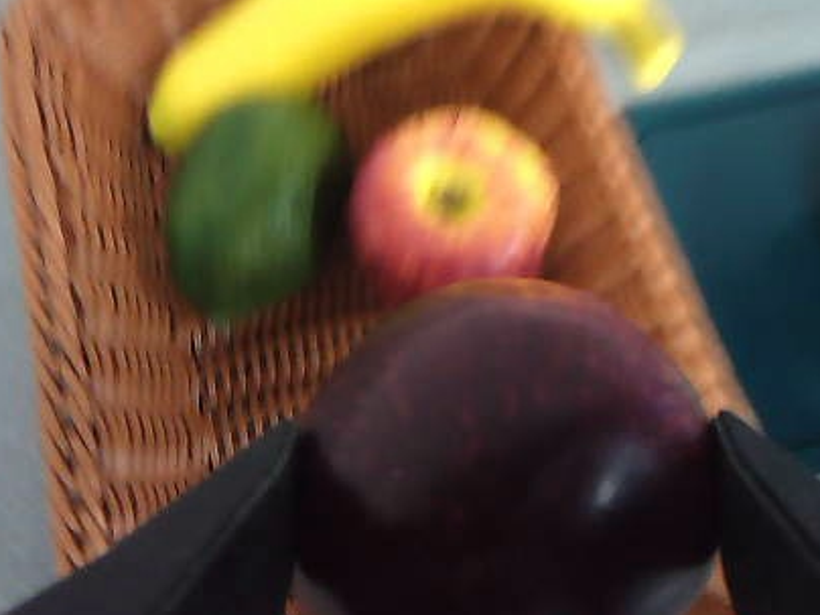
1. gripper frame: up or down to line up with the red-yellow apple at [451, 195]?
Down.
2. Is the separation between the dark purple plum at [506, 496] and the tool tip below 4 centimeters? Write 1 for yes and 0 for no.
1
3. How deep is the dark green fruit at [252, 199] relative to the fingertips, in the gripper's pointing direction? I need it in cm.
~18.0 centimeters.
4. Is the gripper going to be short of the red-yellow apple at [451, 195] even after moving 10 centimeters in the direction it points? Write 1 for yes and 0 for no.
1
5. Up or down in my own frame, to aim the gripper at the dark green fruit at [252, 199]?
Down.
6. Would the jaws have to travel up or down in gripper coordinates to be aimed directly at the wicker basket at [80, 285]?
Down.
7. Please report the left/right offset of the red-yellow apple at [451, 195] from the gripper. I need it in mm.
Left 20 millimeters.
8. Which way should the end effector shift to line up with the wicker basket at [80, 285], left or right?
Left.
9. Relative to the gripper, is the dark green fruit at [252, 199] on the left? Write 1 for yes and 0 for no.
1
